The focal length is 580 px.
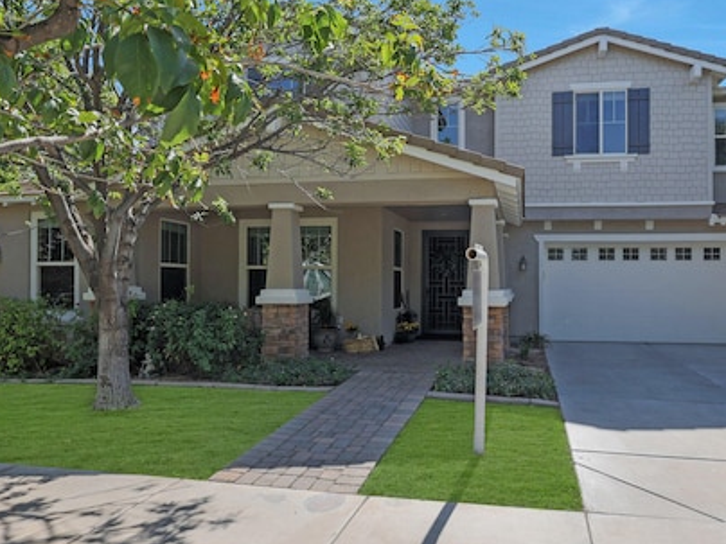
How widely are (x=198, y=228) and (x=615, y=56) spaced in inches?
423

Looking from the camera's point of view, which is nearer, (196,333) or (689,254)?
(196,333)

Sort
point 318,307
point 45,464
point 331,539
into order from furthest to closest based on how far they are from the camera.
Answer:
point 318,307 → point 45,464 → point 331,539

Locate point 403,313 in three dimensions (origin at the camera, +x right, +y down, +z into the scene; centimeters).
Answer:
(101, 100, 1380)

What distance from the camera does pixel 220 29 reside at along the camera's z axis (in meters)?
6.96

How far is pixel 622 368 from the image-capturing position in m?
9.78

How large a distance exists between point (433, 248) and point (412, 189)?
18.9 ft

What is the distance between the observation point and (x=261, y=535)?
384cm

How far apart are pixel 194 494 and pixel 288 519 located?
0.94m

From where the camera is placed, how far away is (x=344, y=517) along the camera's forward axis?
13.3 feet

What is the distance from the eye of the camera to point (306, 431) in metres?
6.26

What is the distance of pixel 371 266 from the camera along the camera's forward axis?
40.0 ft

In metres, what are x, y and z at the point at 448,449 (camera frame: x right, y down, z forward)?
(0.83, 1.72, 5.44)

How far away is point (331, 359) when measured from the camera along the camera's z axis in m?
9.89

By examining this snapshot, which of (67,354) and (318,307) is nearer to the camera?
(67,354)

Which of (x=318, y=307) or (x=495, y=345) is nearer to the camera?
(x=495, y=345)

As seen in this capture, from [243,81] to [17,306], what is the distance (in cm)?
948

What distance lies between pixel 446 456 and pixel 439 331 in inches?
378

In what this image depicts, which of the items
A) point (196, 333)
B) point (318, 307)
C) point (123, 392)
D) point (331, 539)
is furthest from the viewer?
point (318, 307)

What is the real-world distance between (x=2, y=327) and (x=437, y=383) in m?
7.29

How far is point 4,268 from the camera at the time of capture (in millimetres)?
13192

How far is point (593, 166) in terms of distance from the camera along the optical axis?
13.8 meters

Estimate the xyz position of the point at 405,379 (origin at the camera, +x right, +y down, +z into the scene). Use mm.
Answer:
(678, 1675, 8885)
